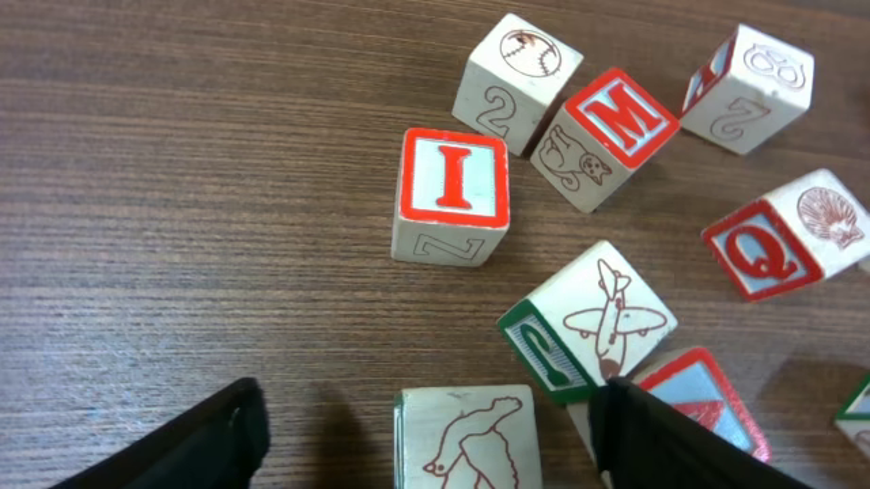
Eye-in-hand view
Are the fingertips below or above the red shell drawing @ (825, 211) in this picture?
Below.
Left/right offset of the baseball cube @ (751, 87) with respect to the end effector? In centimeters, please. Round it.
Right 11 cm.
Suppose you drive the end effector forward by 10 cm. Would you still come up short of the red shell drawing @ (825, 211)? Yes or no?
No.
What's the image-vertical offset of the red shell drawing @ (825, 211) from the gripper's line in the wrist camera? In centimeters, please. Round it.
Up 2 cm.
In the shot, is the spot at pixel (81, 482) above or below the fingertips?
Below.
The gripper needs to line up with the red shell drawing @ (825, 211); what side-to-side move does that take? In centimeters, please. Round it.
Right 12 cm.
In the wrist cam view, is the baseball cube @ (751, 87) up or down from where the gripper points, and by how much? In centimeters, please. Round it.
Up 5 cm.
